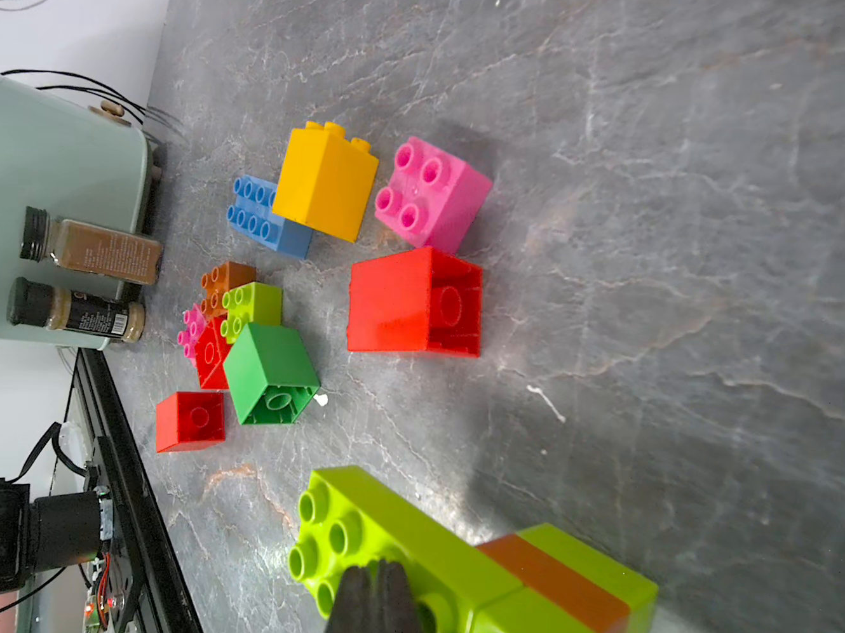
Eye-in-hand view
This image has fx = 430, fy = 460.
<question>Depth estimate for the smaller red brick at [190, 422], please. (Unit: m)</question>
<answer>0.281 metres, roughly.</answer>
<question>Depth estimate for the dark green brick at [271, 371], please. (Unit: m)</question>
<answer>0.205 metres, roughly.</answer>
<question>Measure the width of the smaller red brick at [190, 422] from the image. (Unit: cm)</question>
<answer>About 4.6 centimetres, judging by the image.</answer>
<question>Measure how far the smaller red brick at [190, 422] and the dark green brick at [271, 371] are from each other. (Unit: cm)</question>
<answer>10.9 centimetres</answer>
